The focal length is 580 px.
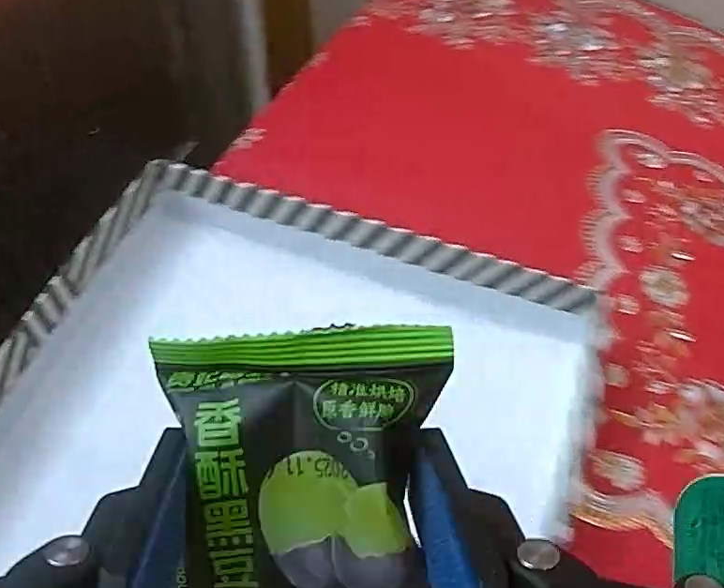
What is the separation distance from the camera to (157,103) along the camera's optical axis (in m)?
0.577

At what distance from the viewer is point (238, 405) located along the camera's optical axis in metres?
0.108

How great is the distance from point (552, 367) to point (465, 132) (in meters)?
0.172

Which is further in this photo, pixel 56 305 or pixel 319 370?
pixel 56 305

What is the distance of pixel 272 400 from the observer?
10.8 centimetres

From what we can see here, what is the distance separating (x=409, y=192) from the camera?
31.9 cm

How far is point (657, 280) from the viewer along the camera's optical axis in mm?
290

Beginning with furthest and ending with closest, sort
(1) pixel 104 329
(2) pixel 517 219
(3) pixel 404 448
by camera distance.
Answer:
(2) pixel 517 219
(1) pixel 104 329
(3) pixel 404 448

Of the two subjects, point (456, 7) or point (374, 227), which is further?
point (456, 7)

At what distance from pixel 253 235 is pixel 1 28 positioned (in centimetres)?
29.0

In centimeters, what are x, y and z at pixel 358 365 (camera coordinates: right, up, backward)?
(-0.1, -1.4, -11.2)

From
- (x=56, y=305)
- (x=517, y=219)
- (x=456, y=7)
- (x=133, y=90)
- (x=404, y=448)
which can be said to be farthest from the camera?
(x=133, y=90)

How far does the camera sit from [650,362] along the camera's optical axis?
25.9cm

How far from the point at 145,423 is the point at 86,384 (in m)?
0.036

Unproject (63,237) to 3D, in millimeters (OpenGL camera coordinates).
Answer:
(-289, 56, -506)

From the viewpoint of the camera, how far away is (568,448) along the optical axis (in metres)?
0.211

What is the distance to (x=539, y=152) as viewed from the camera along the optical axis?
349 millimetres

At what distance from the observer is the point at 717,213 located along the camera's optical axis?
1.075 ft

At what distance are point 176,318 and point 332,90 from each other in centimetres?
20.5

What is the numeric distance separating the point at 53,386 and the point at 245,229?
4.76 inches

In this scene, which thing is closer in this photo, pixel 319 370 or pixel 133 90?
pixel 319 370

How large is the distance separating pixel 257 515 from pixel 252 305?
0.552ft

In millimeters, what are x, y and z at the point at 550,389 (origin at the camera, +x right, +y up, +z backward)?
(84, -42, -245)
